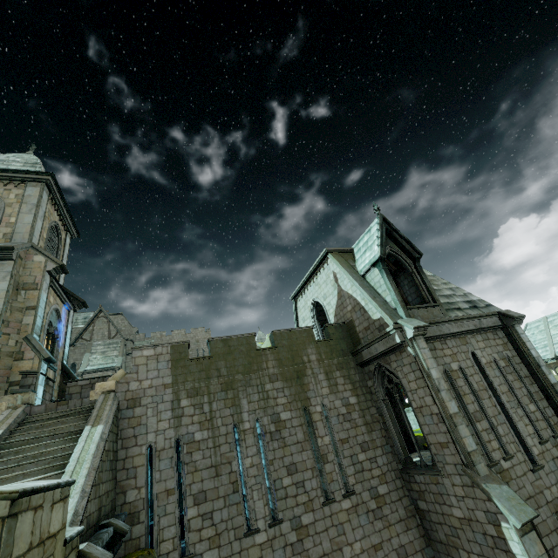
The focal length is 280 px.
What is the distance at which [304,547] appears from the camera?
10.1 meters

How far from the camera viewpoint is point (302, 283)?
20.2 metres

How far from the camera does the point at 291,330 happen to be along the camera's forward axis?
14.6 meters

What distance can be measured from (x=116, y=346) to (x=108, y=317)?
16.3 feet

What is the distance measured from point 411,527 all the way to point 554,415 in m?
8.14

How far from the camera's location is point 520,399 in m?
12.4

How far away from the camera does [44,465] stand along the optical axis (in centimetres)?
756

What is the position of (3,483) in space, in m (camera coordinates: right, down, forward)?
(-6.83, 5.08, 6.93)

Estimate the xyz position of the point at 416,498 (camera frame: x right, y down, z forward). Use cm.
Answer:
(580, 926, 1178)

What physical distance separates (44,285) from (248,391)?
11.2 metres

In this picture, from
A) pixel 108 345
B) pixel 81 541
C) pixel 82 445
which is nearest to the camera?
pixel 81 541

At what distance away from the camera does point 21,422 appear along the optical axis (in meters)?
9.25

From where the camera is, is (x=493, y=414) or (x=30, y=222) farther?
(x=30, y=222)

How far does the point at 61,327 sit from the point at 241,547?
13960 millimetres

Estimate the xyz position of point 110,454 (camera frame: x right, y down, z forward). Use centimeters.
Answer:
(-535, 557, 884)

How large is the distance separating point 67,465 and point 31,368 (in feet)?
20.9

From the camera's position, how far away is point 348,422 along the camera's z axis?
1305 centimetres

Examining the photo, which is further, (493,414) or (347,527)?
(493,414)

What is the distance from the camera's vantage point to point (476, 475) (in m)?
9.51

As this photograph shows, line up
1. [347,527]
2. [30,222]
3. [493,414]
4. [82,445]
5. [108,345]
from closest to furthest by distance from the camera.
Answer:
[82,445] < [347,527] < [493,414] < [30,222] < [108,345]

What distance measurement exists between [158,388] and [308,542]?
8.03 metres

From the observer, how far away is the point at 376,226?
15477 millimetres

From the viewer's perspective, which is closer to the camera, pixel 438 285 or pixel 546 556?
pixel 546 556
